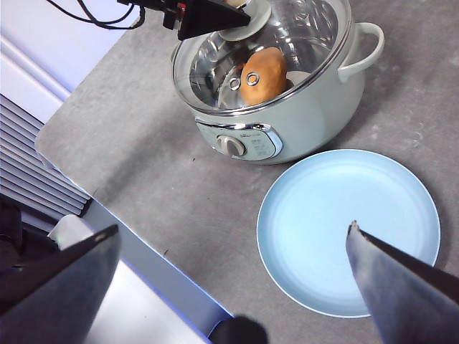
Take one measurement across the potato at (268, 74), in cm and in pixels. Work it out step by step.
Actual size: about 6.4 cm
Endpoints: (241, 80), (286, 71)
Apparent size = sqrt((286 - 241)^2 + (80 - 71)^2) = 46 px
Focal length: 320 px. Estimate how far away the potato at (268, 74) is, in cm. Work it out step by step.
Distance = focal length * actual size / apparent size = 320 * 6.4 / 46 = 44.5 cm
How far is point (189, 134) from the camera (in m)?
0.581
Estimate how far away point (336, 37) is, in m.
0.365
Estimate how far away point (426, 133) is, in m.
0.407
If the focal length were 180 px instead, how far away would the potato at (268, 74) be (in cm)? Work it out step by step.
Distance = focal length * actual size / apparent size = 180 * 6.4 / 46 = 25.0 cm
